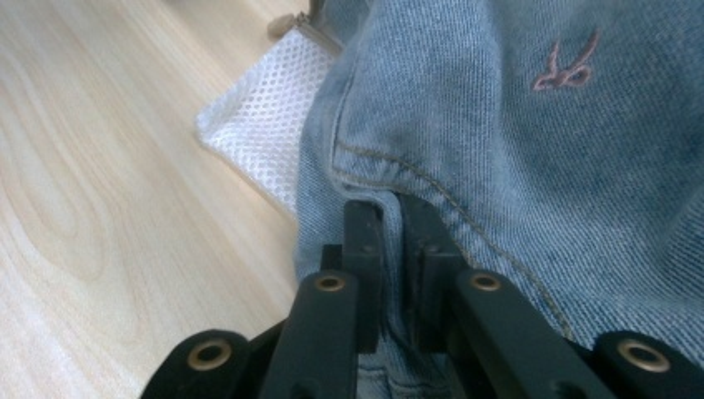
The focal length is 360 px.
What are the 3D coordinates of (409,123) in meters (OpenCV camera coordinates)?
(0.015, -0.020, 0.094)

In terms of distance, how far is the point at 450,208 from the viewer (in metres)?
0.092

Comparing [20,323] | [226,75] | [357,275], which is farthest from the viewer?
[226,75]

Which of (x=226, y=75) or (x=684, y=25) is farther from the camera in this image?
(x=226, y=75)

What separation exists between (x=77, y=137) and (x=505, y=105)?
0.180m

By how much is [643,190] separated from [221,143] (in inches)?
5.76

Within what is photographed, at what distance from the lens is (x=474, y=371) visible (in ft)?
0.212

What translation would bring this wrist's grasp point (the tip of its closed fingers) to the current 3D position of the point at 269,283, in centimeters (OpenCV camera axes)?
(-4.0, 2.6, 2.6)

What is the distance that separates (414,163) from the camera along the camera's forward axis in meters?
0.094

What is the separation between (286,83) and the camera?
0.543 feet

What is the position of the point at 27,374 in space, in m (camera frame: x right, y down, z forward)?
(-0.115, 0.062, 0.128)

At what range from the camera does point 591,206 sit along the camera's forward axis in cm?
8.6

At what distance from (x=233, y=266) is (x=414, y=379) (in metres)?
0.082

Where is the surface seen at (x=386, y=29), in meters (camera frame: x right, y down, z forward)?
(0.009, -0.043, 0.092)

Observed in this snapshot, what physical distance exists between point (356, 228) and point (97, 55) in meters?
0.183

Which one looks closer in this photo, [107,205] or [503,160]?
[503,160]

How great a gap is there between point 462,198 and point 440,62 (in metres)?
0.035

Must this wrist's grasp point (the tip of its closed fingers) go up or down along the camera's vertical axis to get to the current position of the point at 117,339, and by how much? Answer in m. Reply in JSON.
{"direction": "down", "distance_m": 0.045}

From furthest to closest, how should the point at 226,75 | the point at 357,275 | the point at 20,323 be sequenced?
the point at 226,75 > the point at 20,323 > the point at 357,275

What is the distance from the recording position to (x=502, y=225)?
0.295 ft

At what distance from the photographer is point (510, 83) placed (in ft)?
0.293

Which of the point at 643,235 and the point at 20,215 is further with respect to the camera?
the point at 20,215

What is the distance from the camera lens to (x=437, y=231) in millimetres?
81

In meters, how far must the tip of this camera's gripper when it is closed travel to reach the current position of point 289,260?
0.047

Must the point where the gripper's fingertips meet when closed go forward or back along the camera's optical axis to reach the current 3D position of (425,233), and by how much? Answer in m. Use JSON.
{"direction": "back", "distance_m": 0.033}

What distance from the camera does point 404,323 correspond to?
0.088 metres

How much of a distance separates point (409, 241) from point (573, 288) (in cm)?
4.1
